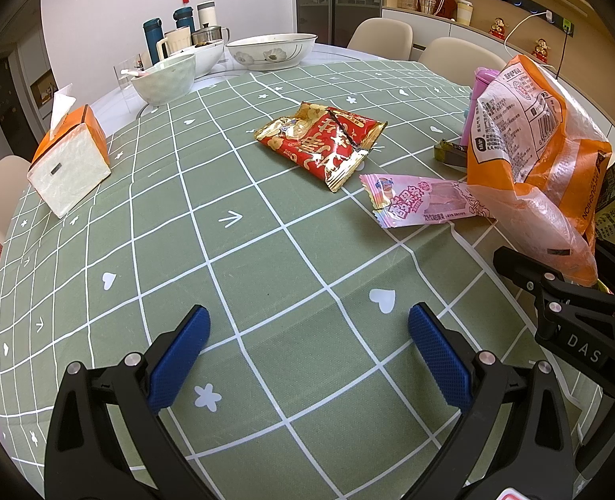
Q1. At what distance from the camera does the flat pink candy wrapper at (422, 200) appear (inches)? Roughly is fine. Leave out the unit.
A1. 5

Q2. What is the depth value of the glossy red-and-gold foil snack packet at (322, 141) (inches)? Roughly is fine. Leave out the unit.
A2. 7

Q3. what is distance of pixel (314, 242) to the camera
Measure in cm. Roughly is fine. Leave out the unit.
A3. 14

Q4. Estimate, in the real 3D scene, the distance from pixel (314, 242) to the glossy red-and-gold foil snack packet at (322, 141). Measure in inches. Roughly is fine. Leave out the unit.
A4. 3

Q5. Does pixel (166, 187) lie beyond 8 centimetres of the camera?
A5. yes

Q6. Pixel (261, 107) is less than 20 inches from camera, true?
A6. yes

